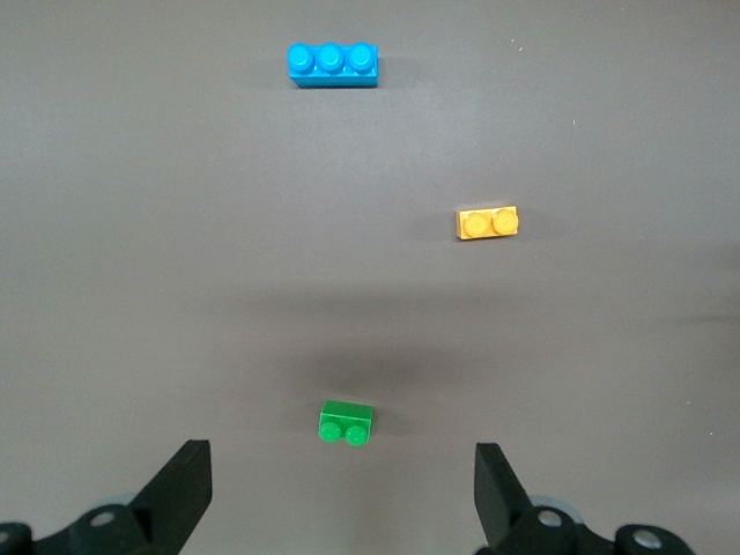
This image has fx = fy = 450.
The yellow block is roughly 3.2 cm across.
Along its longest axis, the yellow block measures 6.5 cm.
